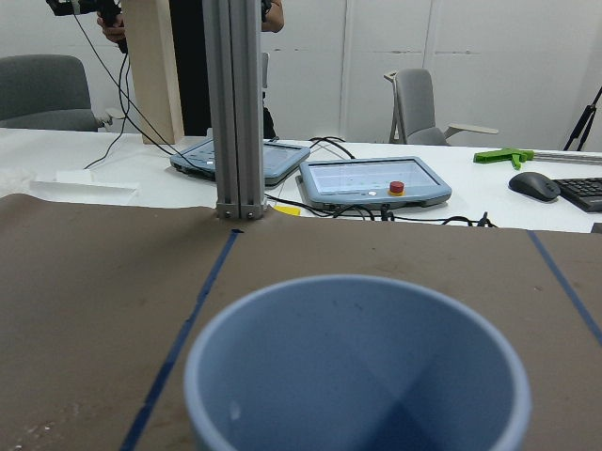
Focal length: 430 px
Q: please estimate depth for the spot at pixel (366, 148)
In m, please.
A: 1.21 m
Q: Work out how far the spot at pixel (164, 145) is from the camera's viewpoint. In m, please.
A: 1.26 m
Q: Give the depth of the spot at pixel (204, 152) relative to the camera. In m, please.
A: 1.10 m
Q: Estimate the extra distance from the camera to the spot at pixel (509, 94) compared with the spot at pixel (551, 164). In m, please.
A: 1.23 m
Q: Is the spot at pixel (166, 115) out past 0.9 m from the camera?
A: yes
Q: Give me the range from the camera to the spot at pixel (95, 416). In m, please.
A: 0.33 m
